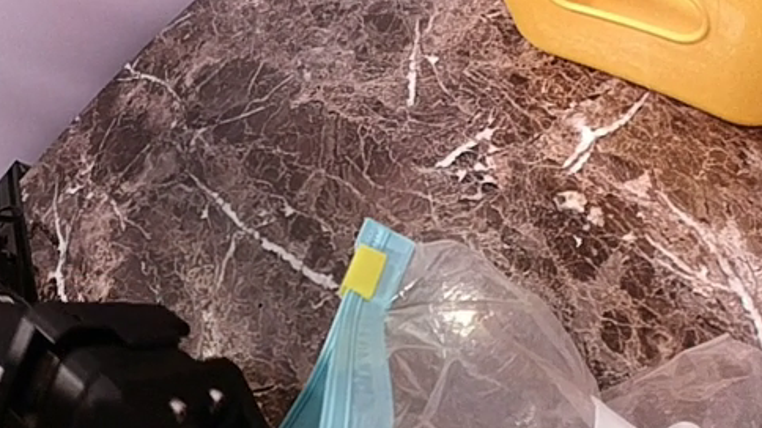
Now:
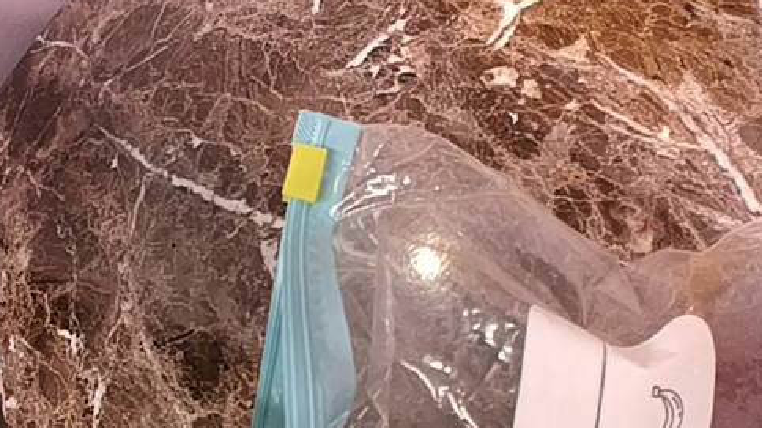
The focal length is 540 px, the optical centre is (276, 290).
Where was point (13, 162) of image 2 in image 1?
[96, 188]
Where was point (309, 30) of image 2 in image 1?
[403, 122]
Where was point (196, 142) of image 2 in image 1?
[288, 211]
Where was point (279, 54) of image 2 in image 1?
[373, 140]
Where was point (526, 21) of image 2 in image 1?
[599, 150]
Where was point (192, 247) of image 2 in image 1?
[278, 311]
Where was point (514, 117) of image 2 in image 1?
[578, 240]
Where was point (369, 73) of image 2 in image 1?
[455, 176]
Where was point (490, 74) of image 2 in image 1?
[562, 197]
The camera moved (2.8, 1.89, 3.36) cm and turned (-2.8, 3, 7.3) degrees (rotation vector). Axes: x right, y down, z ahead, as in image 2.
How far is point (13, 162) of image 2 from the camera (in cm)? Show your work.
Same point in image 1: (96, 188)
Lens distortion: too large to triangulate
Depth by eye: about 42.8 cm
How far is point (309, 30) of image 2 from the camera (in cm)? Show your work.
Same point in image 1: (403, 122)
Lens distortion: too large to triangulate
Depth by eye: about 27.6 cm
